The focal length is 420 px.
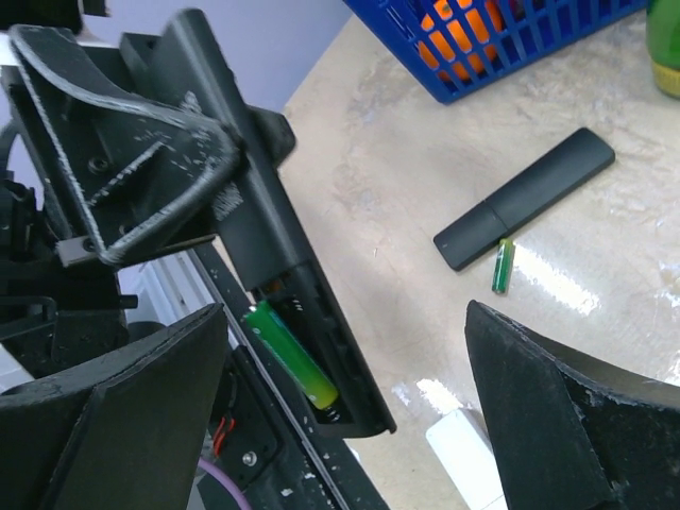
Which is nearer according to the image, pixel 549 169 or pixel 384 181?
pixel 549 169

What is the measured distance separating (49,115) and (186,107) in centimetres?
6.8

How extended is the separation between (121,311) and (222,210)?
18.1 centimetres

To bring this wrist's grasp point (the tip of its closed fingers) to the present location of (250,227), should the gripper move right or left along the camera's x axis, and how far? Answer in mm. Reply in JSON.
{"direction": "left", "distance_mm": 31}

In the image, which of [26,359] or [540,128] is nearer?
[26,359]

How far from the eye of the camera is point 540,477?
0.09 meters

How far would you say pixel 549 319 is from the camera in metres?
0.31

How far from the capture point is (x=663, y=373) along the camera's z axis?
10.23 inches

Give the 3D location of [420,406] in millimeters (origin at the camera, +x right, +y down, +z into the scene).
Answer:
(59, 118, 341)

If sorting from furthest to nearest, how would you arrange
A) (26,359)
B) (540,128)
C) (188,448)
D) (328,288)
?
(540,128), (26,359), (328,288), (188,448)

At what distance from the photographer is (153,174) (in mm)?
151

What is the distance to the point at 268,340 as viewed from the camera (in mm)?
142

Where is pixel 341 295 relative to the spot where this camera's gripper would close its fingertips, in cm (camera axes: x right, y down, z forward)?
(-0.5, 1.7, 27.3)

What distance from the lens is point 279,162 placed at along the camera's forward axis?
0.14 metres

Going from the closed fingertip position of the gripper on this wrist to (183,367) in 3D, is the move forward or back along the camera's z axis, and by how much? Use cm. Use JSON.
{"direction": "back", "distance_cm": 4.0}

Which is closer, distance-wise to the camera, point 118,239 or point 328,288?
point 328,288

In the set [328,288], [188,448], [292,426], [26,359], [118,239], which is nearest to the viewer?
[188,448]

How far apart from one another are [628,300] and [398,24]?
26.6 centimetres

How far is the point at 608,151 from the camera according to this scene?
12.18 inches

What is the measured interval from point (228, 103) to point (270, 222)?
0.131ft

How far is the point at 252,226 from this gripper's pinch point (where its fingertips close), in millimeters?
44

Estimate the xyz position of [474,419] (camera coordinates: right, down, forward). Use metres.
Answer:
(0.095, 0.119, 0.313)

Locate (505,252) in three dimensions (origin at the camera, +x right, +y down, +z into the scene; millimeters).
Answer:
(125, -7, 333)

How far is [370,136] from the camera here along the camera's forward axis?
0.47m

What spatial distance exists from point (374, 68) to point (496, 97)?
173mm

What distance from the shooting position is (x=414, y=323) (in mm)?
367

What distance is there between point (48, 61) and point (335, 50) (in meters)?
0.46
